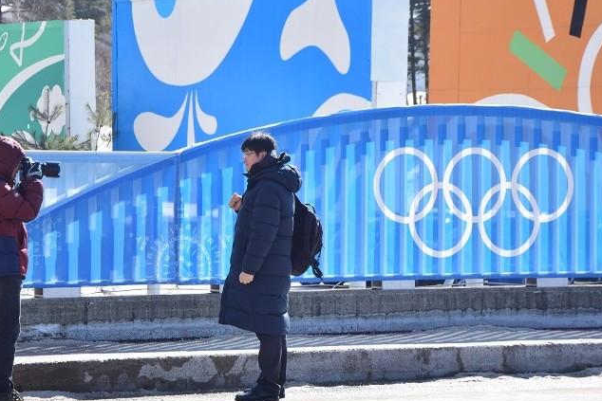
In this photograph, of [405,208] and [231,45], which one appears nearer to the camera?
[405,208]

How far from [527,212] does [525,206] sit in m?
0.06

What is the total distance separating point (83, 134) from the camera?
19.5 meters

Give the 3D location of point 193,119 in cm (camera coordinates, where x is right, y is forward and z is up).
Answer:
(-162, 1765, 121)

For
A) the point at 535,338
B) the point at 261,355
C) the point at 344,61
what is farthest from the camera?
the point at 344,61

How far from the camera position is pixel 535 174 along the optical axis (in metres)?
9.69

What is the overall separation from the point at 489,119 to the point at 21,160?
4359 mm

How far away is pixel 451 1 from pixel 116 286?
9906 mm

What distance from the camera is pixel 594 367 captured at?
322 inches

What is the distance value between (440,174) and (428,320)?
120 cm

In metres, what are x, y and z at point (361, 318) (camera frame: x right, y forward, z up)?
(0.49, 9.54, -0.95)

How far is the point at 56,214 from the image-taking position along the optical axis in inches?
349

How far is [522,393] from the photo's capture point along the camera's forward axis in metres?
7.27

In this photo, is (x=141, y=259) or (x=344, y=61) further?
(x=344, y=61)

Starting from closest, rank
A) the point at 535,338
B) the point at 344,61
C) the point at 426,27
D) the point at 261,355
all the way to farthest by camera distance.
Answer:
1. the point at 261,355
2. the point at 535,338
3. the point at 344,61
4. the point at 426,27

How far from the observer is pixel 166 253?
918 centimetres

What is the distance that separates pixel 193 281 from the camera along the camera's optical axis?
923cm

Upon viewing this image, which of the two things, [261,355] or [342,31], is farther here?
[342,31]

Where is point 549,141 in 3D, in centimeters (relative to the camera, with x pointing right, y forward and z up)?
(205, 973, 49)

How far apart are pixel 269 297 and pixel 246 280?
20 centimetres

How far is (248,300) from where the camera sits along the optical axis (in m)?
6.86

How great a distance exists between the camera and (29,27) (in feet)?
66.0

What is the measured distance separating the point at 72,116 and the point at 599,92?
28.3ft
